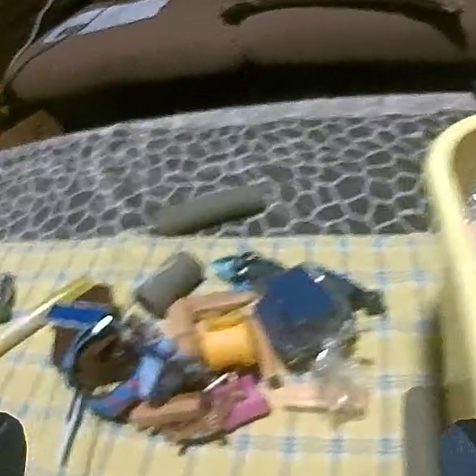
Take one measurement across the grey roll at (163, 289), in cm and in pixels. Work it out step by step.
True span ≈ 5.6 cm
Edge pixels: (144, 307), (196, 260)
Span in the image = √((196 − 144)² + (307 − 260)²) = 70 px
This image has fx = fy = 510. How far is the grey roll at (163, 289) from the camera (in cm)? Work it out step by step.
Depth = focal length × true span / span in the image = 510 × 5.6 / 70 = 40.8 cm
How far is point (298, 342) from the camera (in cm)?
31.0
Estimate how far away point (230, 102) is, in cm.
110.8
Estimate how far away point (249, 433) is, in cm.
30.4
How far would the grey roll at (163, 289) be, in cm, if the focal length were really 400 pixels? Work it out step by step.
Depth = focal length × true span / span in the image = 400 × 5.6 / 70 = 32.0 cm
